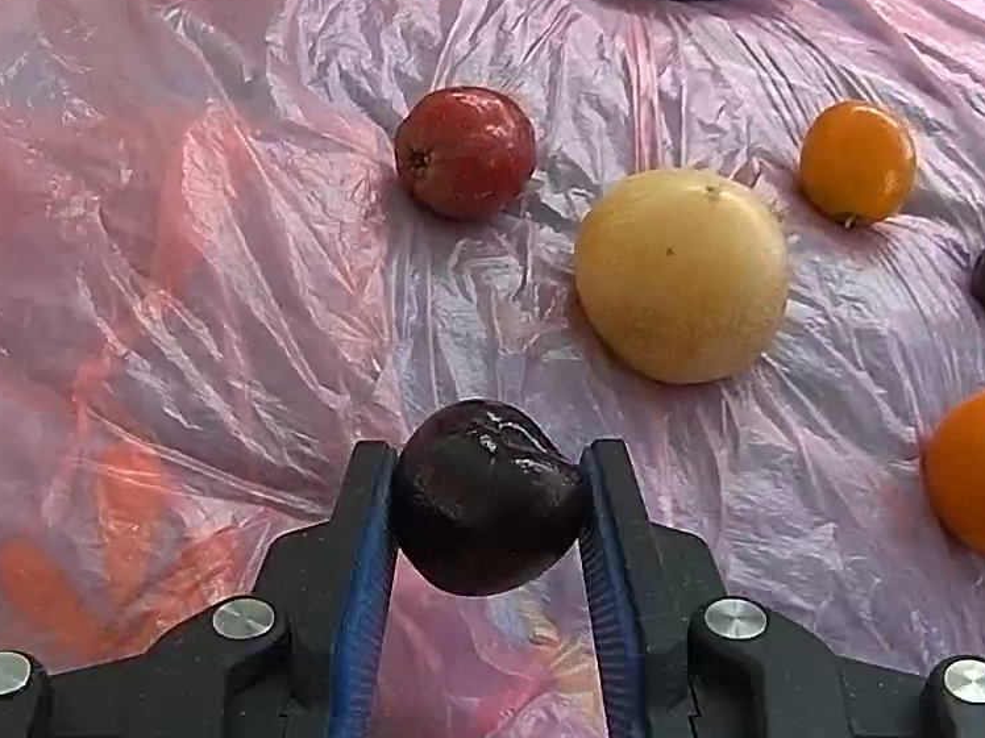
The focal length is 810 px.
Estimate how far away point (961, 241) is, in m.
0.233
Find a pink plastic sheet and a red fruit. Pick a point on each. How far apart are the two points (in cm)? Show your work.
Pink plastic sheet: pixel (83, 161), depth ~ 18.1 cm
Red fruit: pixel (465, 150), depth ~ 19.4 cm
Difference across the image ~ 9.4 cm
Depth difference = 19.4 - 18.1 = 1.3 cm
Straight-line distance = sqrt(difference across the image**2 + depth difference**2) = sqrt(9.4**2 + 1.3**2) = 9.5 cm
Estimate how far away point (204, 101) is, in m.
0.205
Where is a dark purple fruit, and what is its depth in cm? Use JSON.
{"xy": [487, 512], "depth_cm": 10.3}
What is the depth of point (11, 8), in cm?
22.1
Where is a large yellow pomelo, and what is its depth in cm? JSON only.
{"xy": [682, 275], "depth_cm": 16.9}
